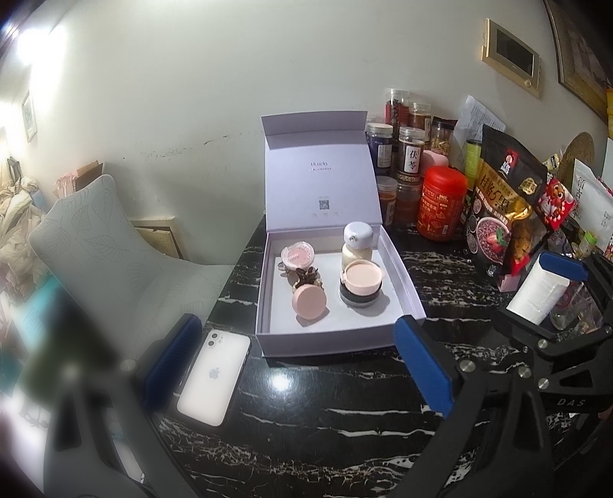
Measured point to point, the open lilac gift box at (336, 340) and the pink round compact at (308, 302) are 8 cm apart.
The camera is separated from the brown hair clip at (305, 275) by 37 cm.
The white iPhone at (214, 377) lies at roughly 27 cm from the camera.
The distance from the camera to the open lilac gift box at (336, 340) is 28 cm.
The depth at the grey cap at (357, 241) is 37 cm.
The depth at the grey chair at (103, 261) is 60 cm.
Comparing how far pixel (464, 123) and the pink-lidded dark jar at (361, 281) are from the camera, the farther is pixel (464, 123).
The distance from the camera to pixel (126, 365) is 6 cm.
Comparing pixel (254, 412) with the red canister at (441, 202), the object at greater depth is the red canister at (441, 202).
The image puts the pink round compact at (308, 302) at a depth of 34 cm.
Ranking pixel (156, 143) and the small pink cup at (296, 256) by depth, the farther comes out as pixel (156, 143).
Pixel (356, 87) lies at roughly 48 cm from the camera.
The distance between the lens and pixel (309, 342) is 28 cm.
